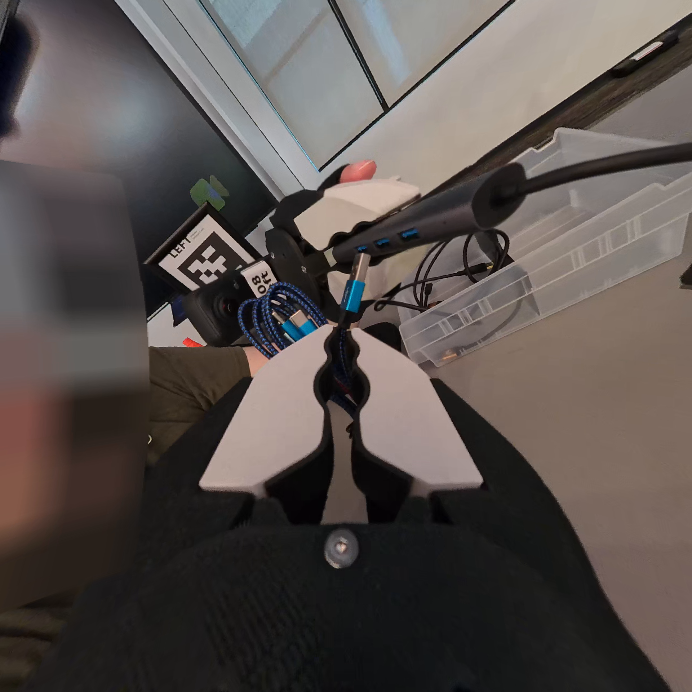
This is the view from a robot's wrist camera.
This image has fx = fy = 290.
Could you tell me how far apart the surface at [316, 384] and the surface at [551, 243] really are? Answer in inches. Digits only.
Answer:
11.3
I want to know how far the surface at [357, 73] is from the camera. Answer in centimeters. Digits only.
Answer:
214.3
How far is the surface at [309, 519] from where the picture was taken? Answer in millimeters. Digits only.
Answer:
349
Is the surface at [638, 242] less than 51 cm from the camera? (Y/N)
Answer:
Y
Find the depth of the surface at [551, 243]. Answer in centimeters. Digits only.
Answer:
27.0
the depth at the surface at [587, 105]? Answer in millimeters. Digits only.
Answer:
1979
